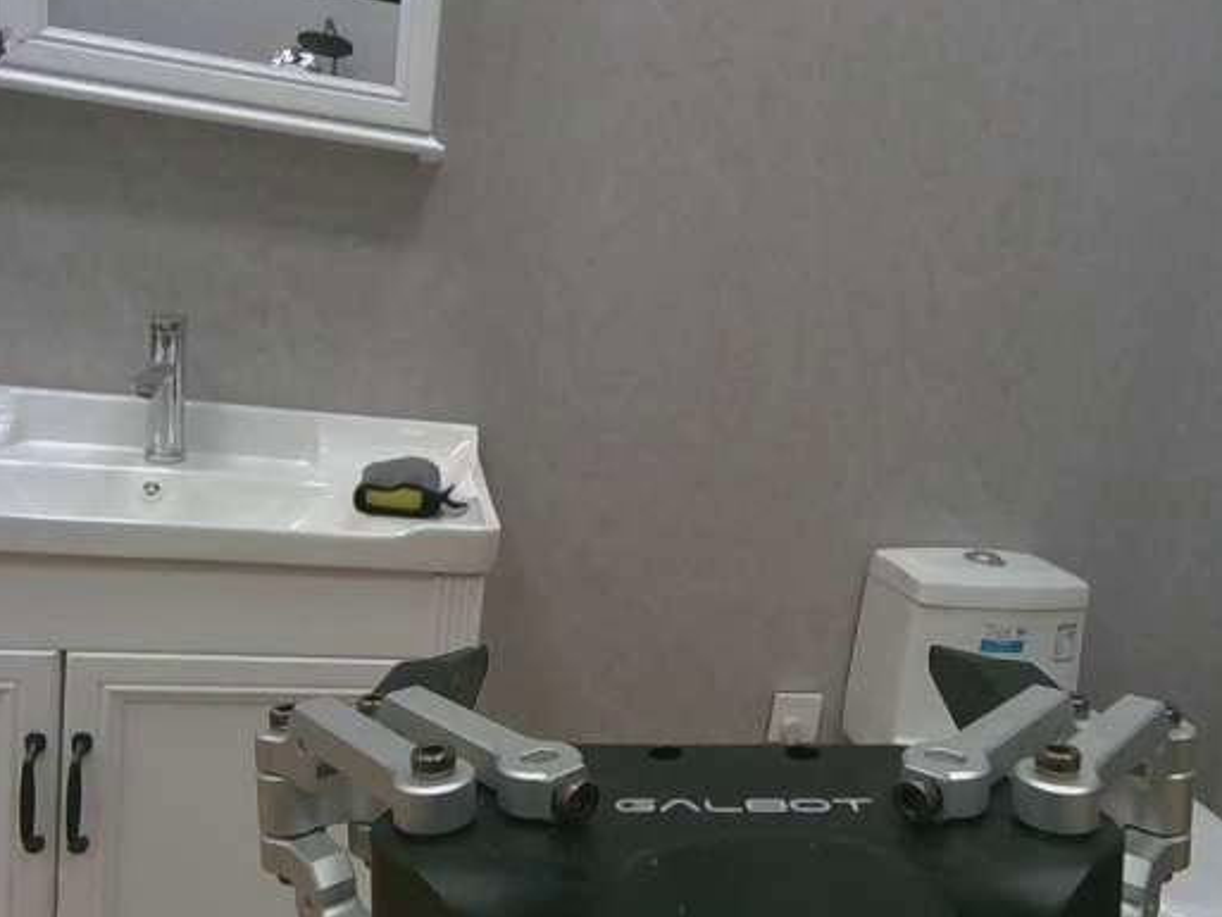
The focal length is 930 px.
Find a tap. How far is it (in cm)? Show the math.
Location: (160, 382)
Edge pixels: (158, 315), (158, 463)
Apparent size = 463 - 315 = 148 px
True size ≈ 19.3 cm
Depth = focal length · true size / apparent size = 930 · 19.3 / 148 = 121.3 cm
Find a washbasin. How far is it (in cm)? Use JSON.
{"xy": [22, 468], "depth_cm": 112.5}
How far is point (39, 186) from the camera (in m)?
1.183
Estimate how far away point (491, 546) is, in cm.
96.0
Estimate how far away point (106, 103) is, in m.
1.088
